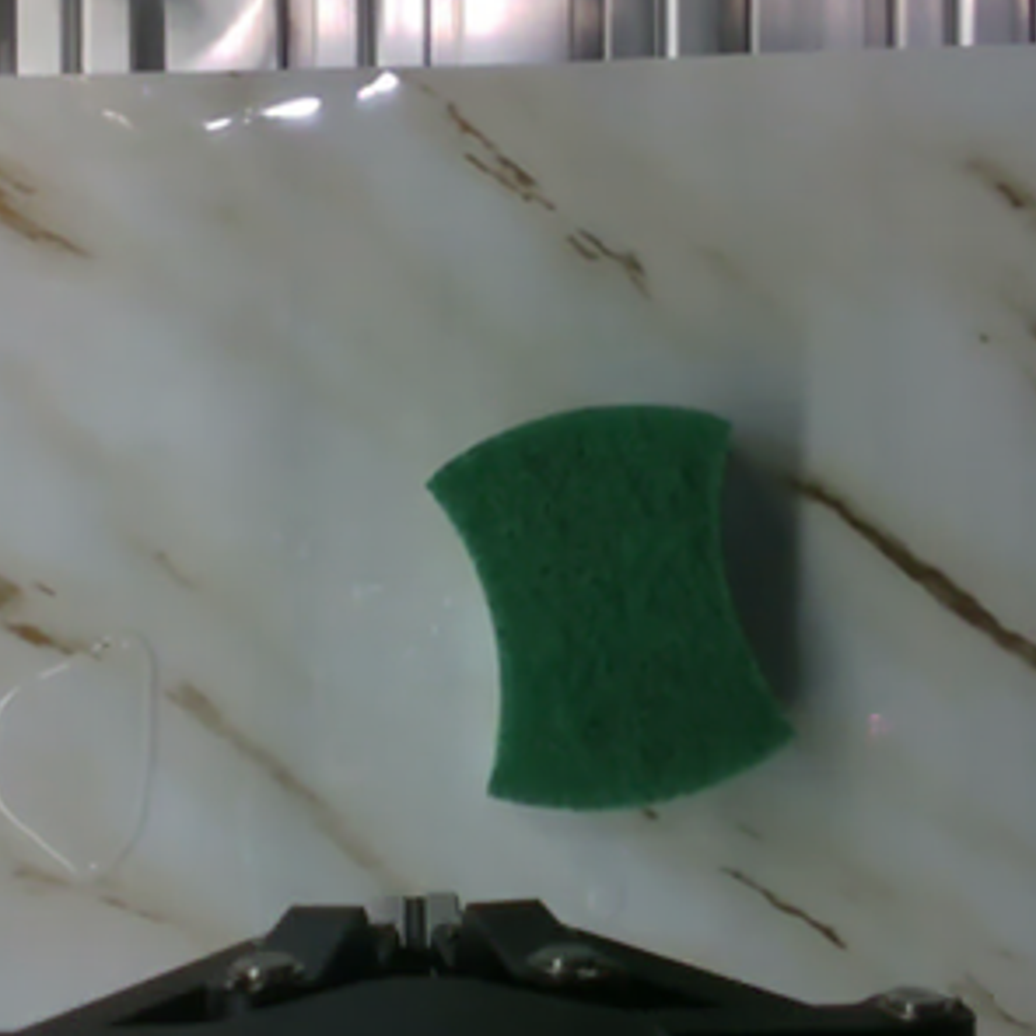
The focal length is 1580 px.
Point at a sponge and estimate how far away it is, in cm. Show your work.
Position in the image: (579, 498)
Edges: (572, 415), (648, 803)
Apparent size = √((648 - 572)² + (803 - 415)²) = 395 px
Physical size ≈ 9.9 cm
Depth = focal length × physical size / apparent size = 1580 × 9.9 / 395 = 39.6 cm
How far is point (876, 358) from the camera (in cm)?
42.7
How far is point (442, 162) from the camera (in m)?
0.43
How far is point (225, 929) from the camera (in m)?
0.42
